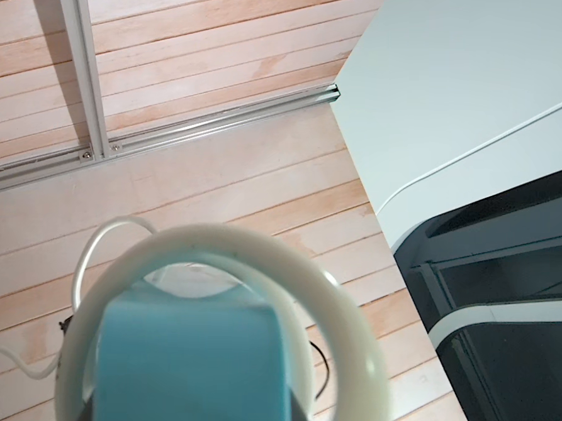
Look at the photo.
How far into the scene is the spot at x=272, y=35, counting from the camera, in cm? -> ~72.8 cm
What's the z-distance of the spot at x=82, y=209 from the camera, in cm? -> ~78.4 cm
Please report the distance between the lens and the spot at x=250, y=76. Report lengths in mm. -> ~828 mm
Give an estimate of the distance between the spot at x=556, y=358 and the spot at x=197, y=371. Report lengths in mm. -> ~3384 mm
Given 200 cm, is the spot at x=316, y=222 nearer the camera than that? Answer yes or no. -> yes
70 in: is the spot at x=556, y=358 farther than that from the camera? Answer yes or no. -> yes
